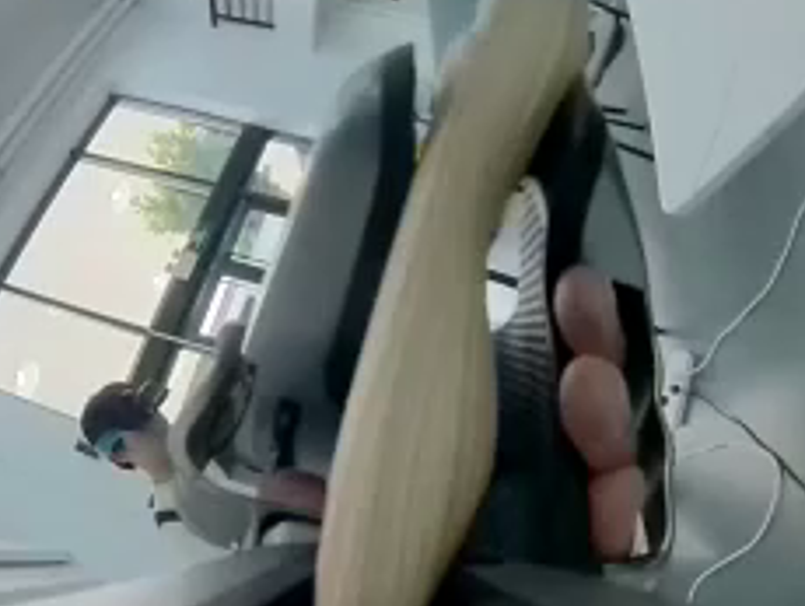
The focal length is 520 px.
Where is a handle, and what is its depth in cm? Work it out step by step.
Location: (414, 450)
Opposite edges: (347, 410), (491, 440)
Size in the image = √((491 - 347)² + (440 - 410)²) = 147 px
True size ≈ 2.5 cm
Depth = focal length × true size / size in the image = 520 × 2.5 / 147 = 8.8 cm
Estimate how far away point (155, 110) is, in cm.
567.1
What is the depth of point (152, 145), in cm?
547.3
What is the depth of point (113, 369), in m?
4.289
